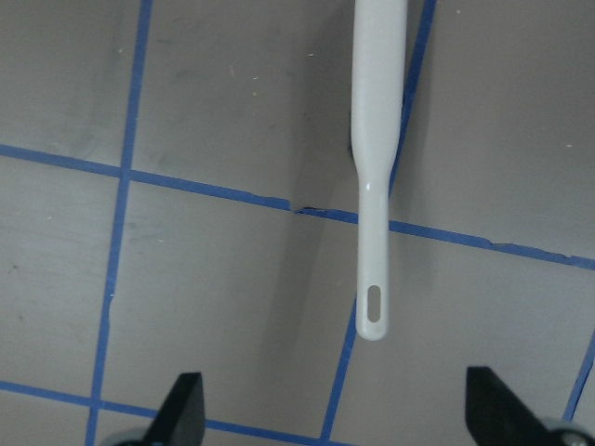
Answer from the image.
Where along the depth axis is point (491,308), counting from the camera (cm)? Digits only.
41.6
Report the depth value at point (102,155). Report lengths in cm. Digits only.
39.0
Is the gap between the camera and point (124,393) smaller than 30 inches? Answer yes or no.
Yes.
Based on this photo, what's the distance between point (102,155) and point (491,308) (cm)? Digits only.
39.2
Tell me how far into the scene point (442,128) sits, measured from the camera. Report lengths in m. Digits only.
0.383
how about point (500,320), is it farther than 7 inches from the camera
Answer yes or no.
Yes.
